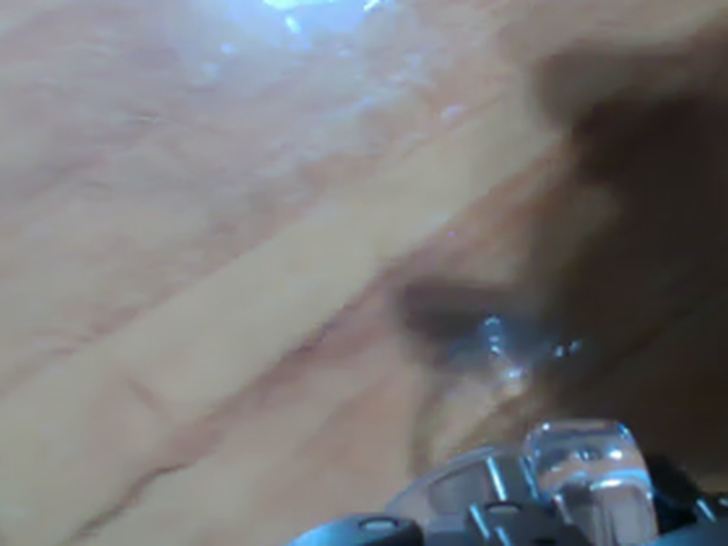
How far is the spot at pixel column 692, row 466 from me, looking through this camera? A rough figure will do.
17 in.

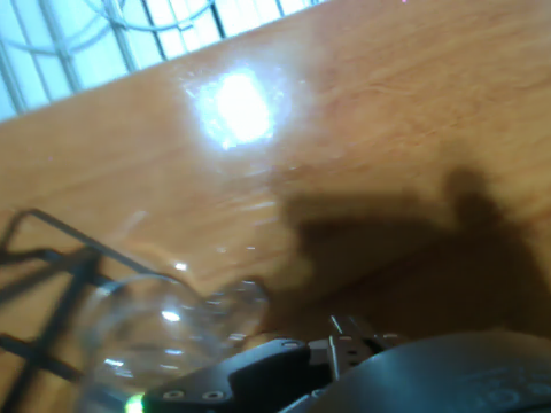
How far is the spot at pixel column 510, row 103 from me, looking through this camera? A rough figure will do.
15 in.

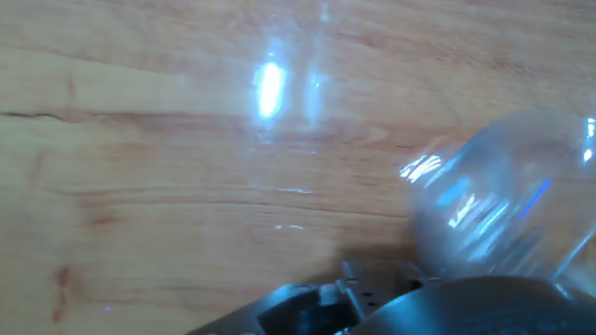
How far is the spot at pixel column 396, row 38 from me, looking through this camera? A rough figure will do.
16 in.

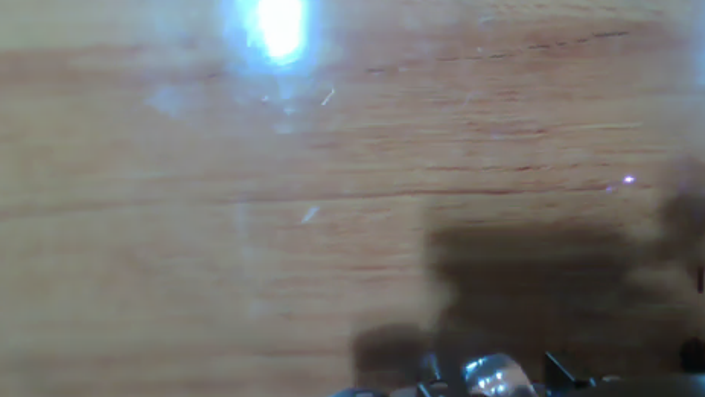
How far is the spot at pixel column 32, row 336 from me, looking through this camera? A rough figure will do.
14 in.

